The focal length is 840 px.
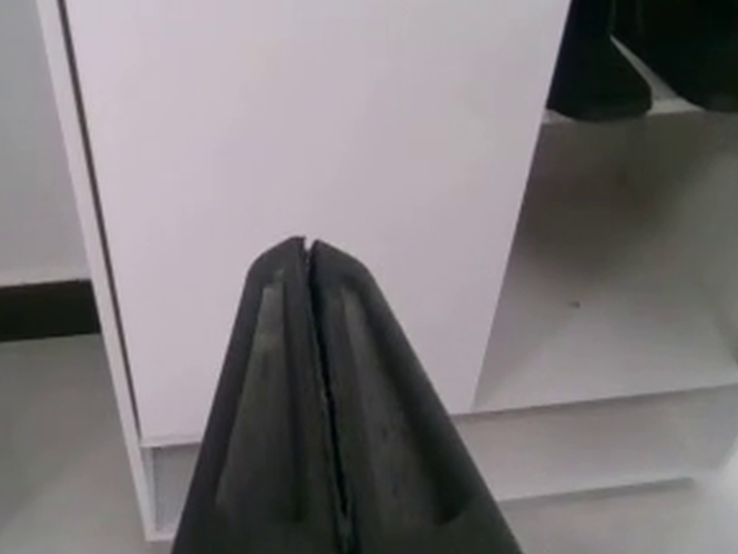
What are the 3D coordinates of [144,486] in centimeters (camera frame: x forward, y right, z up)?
(62.4, -17.5, -16.3)

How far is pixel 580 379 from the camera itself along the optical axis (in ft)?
2.256

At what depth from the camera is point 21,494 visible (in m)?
0.705

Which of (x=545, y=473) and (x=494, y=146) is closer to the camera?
(x=494, y=146)

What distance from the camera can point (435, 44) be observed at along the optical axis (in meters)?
0.439

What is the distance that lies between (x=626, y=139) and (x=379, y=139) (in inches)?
17.41

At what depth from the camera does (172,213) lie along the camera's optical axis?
0.471 m

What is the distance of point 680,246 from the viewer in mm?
791

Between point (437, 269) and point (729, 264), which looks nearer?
point (437, 269)

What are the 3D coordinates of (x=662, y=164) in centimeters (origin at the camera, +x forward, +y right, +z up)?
(81.4, 26.3, 10.2)

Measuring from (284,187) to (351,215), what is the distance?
0.151 feet

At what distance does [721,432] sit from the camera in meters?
0.743

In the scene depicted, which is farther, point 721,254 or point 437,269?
point 721,254

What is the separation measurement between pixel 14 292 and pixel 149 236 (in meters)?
0.408

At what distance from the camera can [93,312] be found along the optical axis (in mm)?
845

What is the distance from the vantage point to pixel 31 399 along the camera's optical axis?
778mm

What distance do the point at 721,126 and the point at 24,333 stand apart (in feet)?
2.233

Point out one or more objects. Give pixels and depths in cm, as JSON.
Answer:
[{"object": "black slippers", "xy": [675, 42], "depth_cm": 62.6}]
